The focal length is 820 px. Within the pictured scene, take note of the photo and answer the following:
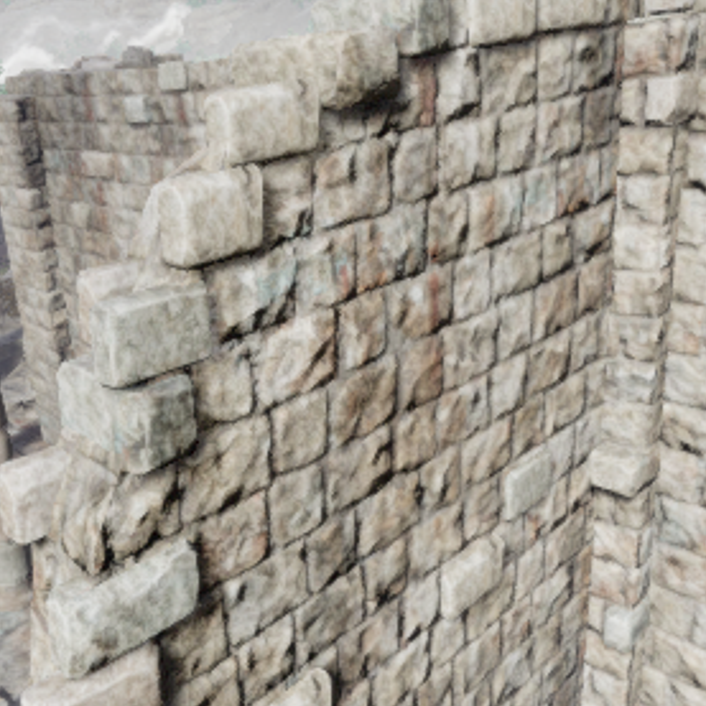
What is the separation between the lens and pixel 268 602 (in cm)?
456

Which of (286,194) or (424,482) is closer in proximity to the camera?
(286,194)

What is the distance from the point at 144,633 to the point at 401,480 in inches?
76.2

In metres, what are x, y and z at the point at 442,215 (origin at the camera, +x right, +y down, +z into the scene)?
(0.50, -0.84, 4.92)

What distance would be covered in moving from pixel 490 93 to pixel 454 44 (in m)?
0.44

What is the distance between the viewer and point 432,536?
221 inches

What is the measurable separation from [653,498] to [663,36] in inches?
144

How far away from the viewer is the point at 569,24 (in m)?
5.42

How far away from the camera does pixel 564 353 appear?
6346 mm

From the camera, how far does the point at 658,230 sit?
630 centimetres

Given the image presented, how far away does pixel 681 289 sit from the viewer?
6.60 metres

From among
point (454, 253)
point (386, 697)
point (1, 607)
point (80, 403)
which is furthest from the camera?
point (1, 607)

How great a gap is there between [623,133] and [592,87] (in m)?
0.55

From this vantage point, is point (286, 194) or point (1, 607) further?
point (1, 607)

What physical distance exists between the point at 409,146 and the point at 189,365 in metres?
1.82

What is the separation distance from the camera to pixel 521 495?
623cm

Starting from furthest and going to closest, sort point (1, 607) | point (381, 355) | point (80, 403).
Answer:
point (1, 607), point (381, 355), point (80, 403)

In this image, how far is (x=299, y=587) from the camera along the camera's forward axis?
4727mm

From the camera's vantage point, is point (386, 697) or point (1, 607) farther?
point (1, 607)

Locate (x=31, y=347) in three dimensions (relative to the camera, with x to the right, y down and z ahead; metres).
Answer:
(-5.94, -0.11, 14.37)

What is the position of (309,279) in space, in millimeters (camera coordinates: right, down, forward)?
(-245, -399, 4242)

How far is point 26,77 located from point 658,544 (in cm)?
1095

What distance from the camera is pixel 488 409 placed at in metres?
5.75
